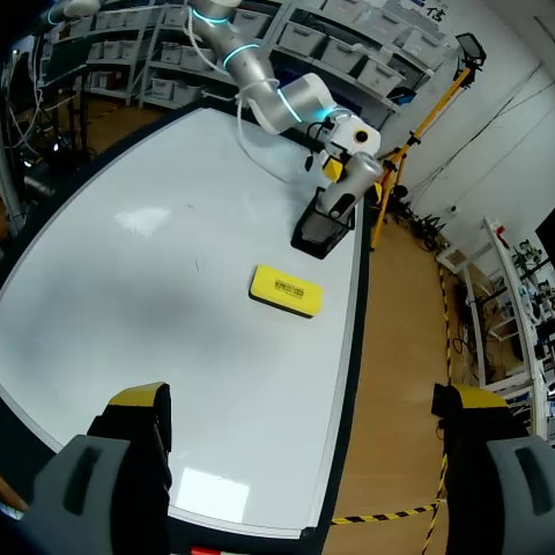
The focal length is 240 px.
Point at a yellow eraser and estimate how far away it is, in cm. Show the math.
Location: (274, 288)
Edge pixels: (253, 280), (321, 304)
Span in the image = sqrt((321 - 253)^2 + (304 - 280)^2) = 72 px
True span ≈ 10.8 cm
Depth = focal length * true span / span in the image = 240 * 10.8 / 72 = 36.0 cm
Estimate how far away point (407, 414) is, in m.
1.28
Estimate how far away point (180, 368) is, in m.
0.26
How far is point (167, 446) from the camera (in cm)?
6.2
